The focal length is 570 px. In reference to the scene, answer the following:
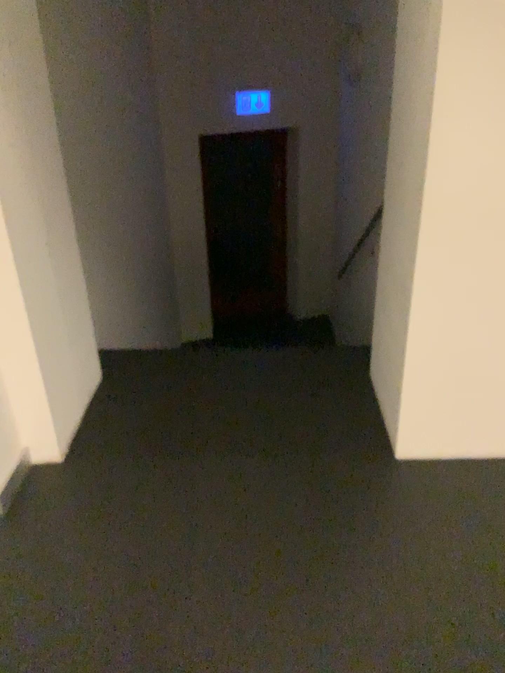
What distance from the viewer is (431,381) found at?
1918 millimetres

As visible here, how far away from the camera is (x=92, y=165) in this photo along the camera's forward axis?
3121 millimetres

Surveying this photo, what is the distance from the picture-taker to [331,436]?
86.3 inches

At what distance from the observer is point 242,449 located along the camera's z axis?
214cm

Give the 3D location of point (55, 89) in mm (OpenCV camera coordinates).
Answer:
(-743, -909, 2152)

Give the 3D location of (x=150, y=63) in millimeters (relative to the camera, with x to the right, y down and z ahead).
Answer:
(-840, -2204, 4703)

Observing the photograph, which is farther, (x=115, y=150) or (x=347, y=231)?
(x=347, y=231)

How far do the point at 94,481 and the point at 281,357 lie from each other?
1.10 metres

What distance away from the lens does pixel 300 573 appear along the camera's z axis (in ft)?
5.37

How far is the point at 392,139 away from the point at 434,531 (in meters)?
1.33

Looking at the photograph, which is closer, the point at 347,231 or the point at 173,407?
the point at 173,407

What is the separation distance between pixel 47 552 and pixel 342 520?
917 millimetres

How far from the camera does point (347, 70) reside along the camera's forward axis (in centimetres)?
450

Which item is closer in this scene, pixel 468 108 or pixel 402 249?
pixel 468 108

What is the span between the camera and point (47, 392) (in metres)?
1.99

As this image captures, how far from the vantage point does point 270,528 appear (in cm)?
179

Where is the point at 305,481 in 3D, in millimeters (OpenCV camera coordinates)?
(187, 528, 1974)

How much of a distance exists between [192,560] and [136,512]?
280mm

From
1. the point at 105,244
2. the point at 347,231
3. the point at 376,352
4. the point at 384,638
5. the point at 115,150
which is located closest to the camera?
the point at 384,638

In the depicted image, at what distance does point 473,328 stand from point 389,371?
45cm

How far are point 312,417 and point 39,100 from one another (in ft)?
5.07

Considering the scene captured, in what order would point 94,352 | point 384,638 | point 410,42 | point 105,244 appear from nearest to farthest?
1. point 384,638
2. point 410,42
3. point 94,352
4. point 105,244

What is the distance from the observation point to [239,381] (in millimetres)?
2578
